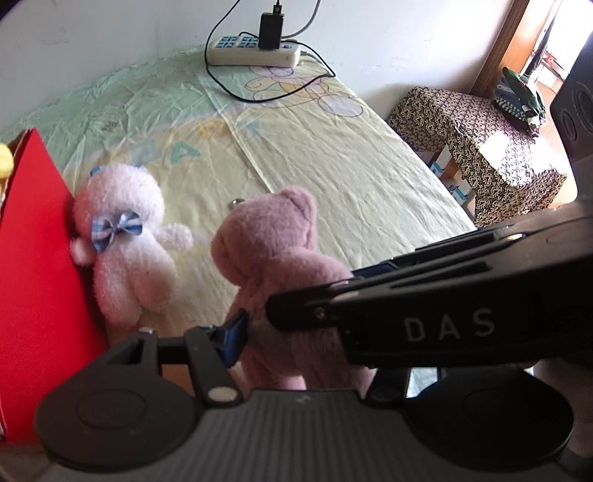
camera range to the spot at pixel x=139, y=139 = 0.28 m
nearest to cam (the white power strip|the spot at pixel x=96, y=195) = The spot at pixel x=96, y=195
the spot at pixel x=320, y=323 depth from viewpoint = 0.10 m
